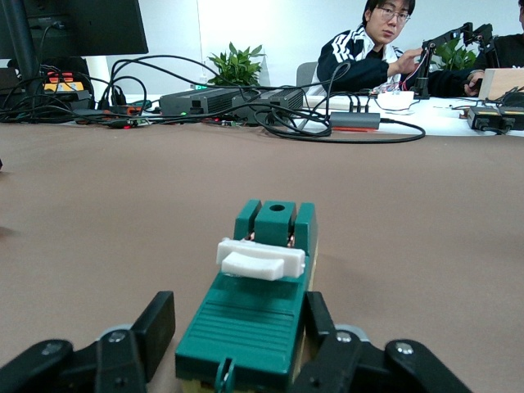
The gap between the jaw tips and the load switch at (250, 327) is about 43 mm.
